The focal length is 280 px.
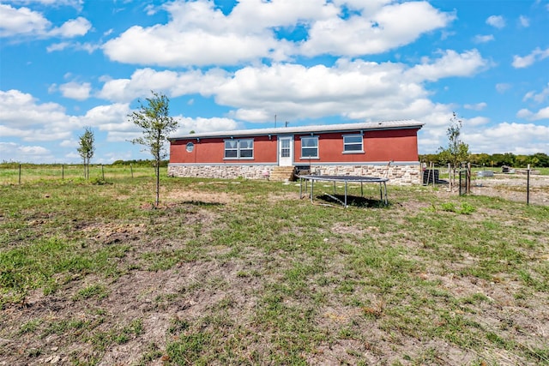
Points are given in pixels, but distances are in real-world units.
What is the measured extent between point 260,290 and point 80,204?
913 centimetres

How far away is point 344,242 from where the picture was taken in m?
6.28

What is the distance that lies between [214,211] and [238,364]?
6675 millimetres

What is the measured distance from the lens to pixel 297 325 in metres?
3.29

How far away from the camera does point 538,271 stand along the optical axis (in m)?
4.80

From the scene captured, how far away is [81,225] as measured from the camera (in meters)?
7.32

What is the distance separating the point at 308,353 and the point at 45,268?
4749mm

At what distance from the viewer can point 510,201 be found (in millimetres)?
11367

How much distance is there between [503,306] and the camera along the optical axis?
3.77 m

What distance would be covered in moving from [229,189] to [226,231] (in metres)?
8.32

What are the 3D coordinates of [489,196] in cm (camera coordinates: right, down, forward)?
(996, 64, 1286)

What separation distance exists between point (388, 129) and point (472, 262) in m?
15.9

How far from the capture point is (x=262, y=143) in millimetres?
23859

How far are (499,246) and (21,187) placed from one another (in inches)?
855

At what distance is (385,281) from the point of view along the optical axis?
14.4 feet

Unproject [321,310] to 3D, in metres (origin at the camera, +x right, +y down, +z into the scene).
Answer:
(0.61, 1.67, 3.61)

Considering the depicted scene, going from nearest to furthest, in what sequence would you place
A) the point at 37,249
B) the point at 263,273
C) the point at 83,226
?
the point at 263,273 < the point at 37,249 < the point at 83,226

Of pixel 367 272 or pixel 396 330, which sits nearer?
pixel 396 330

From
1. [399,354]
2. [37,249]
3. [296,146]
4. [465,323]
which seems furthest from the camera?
[296,146]

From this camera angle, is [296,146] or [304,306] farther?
[296,146]

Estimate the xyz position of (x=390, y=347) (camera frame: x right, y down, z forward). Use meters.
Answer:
(1.24, 1.75, 2.95)

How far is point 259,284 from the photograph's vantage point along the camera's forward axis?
4.32 m
